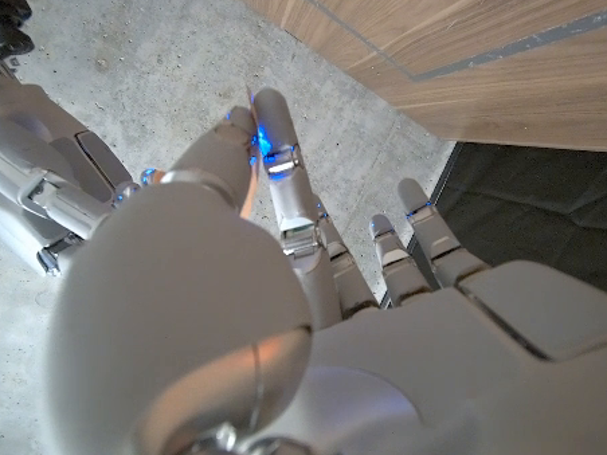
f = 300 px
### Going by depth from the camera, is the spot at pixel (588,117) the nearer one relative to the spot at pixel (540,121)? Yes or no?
Yes

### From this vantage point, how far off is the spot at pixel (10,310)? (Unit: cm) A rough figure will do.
79

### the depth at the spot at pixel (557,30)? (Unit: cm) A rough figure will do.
29

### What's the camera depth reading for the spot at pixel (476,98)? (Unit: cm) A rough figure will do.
51

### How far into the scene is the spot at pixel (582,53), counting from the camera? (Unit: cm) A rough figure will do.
30

